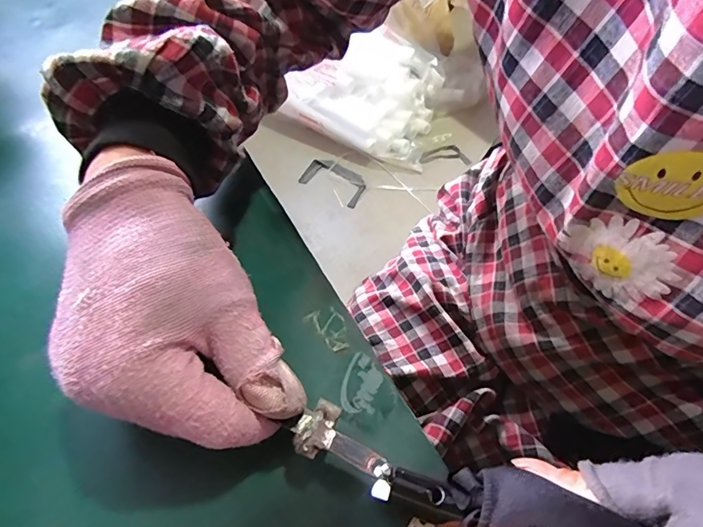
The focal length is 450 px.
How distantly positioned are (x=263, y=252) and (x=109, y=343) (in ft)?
0.431

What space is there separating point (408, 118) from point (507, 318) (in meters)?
1.148

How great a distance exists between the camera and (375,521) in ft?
0.614

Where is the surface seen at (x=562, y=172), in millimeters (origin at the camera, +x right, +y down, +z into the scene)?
(100, -43, 213)

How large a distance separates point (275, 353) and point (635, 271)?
0.166 m

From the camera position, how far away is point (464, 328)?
0.379 meters

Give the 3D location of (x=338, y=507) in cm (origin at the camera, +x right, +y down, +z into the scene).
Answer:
(-0.6, 10.5, 19.2)

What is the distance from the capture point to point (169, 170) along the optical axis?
0.647 ft

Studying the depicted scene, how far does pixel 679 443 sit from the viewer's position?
11.29 inches

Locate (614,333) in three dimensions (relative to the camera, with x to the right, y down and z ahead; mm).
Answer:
(175, 47, 297)

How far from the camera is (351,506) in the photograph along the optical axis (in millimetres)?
191

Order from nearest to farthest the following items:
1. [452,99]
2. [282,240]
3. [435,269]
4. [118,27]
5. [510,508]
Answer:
1. [510,508]
2. [118,27]
3. [282,240]
4. [435,269]
5. [452,99]

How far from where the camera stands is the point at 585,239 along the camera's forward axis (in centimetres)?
21.3

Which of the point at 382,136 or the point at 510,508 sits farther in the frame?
the point at 382,136

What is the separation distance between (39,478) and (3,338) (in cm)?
9.6

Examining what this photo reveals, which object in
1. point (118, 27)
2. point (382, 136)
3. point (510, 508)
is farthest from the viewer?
point (382, 136)

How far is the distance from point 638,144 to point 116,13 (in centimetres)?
24.4

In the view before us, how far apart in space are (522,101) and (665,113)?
7.3 cm

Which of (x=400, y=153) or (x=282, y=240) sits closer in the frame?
(x=282, y=240)

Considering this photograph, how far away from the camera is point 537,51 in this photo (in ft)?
0.645

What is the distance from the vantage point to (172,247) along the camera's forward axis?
17.8cm

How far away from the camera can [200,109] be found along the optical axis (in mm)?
208

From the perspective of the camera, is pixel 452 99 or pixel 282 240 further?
pixel 452 99
